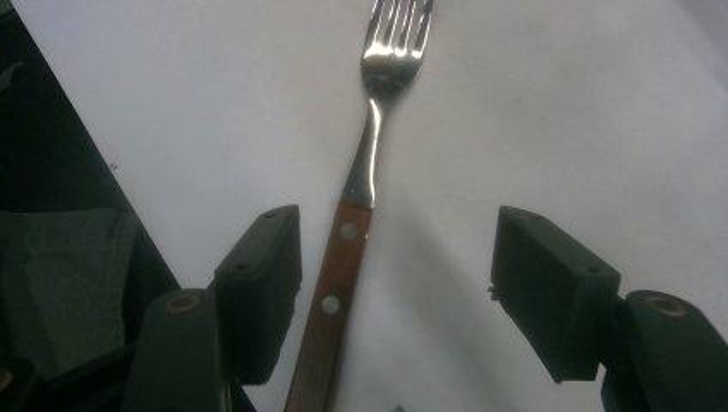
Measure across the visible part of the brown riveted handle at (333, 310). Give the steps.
True span ≈ 1.4 cm
Opposite edges: (311, 305), (347, 314)
Span in pixels = √((347 - 311)² + (314 - 305)²) = 37 px
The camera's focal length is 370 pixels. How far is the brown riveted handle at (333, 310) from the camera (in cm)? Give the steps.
Depth = focal length · true span / span in pixels = 370 · 1.4 / 37 = 14.0 cm
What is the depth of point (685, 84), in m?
0.14
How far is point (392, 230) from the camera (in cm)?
14.4
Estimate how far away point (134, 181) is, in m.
0.15
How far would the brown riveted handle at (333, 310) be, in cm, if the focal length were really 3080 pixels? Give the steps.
Depth = focal length · true span / span in pixels = 3080 · 1.4 / 37 = 116.5 cm
